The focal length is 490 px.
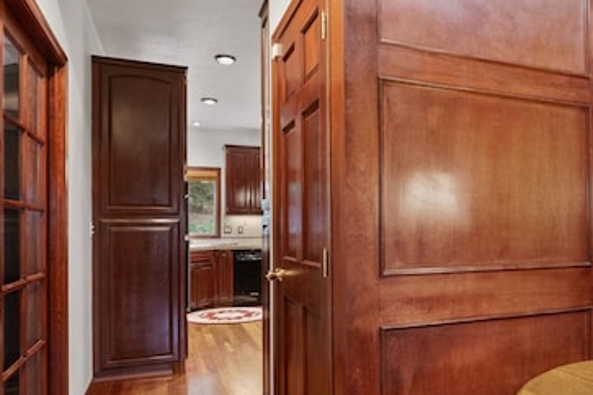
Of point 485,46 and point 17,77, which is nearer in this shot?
point 485,46

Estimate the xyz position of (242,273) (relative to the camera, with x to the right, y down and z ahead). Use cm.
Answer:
(-71, 108, 703)

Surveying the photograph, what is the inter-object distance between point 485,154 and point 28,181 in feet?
6.62

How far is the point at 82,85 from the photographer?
3.52 metres

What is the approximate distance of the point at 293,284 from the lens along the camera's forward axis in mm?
2060

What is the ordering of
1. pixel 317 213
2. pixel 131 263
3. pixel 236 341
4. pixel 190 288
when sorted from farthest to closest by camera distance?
pixel 190 288 → pixel 236 341 → pixel 131 263 → pixel 317 213

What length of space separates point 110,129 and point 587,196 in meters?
3.33

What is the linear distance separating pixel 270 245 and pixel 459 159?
1319 millimetres

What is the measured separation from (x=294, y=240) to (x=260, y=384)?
73.9 inches

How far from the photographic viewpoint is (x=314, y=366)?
5.90 feet

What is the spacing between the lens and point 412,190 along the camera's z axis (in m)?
1.52

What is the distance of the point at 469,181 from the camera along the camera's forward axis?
61.2 inches

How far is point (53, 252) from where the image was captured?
278cm

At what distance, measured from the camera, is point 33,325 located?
8.21 feet

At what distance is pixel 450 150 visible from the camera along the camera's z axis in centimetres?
155

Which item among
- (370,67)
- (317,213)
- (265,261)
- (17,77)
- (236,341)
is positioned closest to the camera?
(370,67)

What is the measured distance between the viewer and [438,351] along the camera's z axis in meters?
1.50

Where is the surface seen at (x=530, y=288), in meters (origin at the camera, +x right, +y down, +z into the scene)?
(0.82, 0.32, 1.58)

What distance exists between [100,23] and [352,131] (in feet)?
10.7

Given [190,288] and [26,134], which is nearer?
[26,134]

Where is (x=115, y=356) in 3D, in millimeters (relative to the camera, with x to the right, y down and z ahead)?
(-1306, 1193, 3857)

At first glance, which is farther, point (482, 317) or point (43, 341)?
point (43, 341)

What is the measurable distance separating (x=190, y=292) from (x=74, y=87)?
13.0 ft
